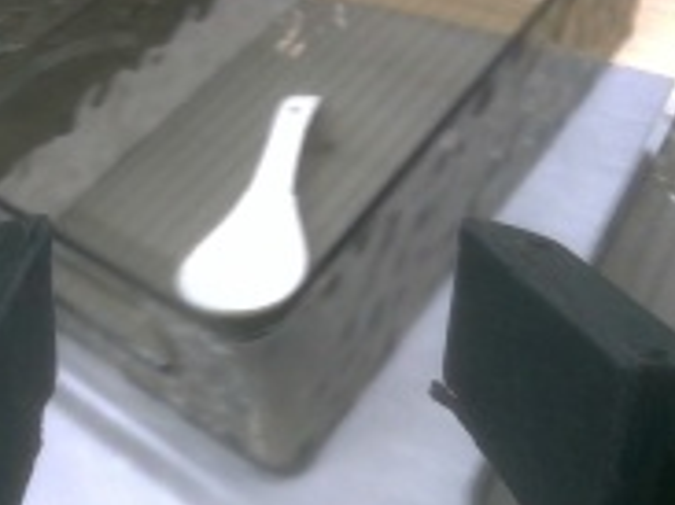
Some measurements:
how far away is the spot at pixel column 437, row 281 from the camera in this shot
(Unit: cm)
27.9 cm
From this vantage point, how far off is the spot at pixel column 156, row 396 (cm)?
26.2 cm
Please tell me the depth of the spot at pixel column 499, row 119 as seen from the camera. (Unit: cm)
26.7 cm
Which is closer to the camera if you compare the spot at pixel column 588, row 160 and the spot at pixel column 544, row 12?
the spot at pixel column 544, row 12
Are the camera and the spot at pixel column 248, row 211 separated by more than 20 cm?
yes
